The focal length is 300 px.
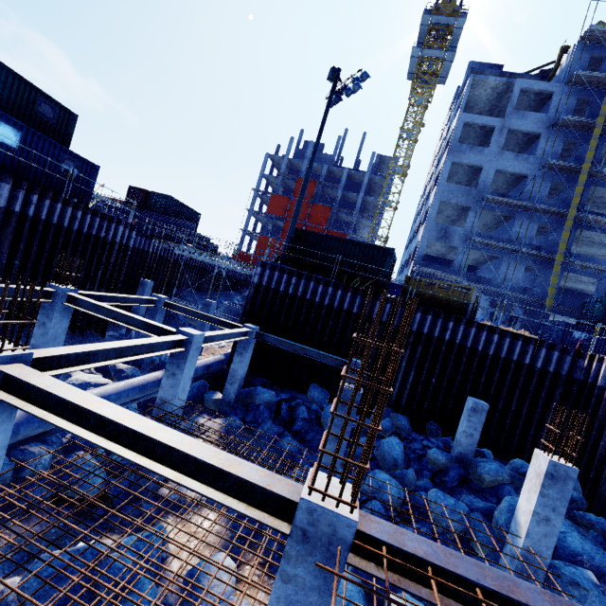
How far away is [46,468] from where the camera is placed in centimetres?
783

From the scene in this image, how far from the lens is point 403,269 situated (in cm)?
4128

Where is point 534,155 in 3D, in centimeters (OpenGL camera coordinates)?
(2167, 1378, -2836)

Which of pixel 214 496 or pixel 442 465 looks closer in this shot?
pixel 214 496

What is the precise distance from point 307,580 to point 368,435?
1.52 meters

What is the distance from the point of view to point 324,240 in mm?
17328

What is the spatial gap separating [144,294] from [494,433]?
71.5ft

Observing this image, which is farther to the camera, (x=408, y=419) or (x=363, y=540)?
(x=408, y=419)

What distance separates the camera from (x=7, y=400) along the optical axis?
4047mm

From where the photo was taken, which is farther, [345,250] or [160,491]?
[345,250]

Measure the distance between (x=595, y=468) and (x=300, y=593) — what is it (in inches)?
548

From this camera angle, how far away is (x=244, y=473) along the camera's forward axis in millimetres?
3406

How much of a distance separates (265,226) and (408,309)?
5787 cm

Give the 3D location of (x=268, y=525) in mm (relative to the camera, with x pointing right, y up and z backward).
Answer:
(-371, -2382, -3250)

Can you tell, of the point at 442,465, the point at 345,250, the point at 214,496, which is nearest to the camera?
the point at 214,496

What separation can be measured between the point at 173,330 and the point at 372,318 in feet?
31.1

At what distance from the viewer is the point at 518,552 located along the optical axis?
705 centimetres

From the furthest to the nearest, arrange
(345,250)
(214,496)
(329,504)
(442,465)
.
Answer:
(345,250), (442,465), (214,496), (329,504)

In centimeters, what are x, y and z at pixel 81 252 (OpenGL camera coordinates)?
(-1118, 256, -1533)

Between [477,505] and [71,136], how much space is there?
87.1ft

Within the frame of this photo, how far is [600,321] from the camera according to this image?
880 inches

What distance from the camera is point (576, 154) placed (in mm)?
27562

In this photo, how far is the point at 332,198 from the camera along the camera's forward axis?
6044cm
